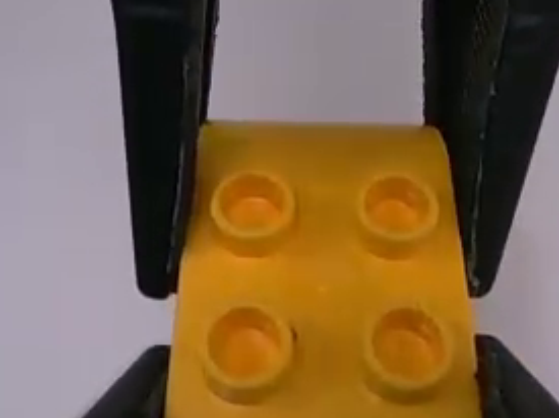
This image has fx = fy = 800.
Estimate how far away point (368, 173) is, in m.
0.098
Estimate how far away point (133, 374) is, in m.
0.082
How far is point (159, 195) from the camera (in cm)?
9.1
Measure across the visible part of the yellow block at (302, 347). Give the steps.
Actual span ≈ 3.2 cm
Edge pixels: (173, 347), (472, 347)
Apparent span = 472 − 173 = 299 px
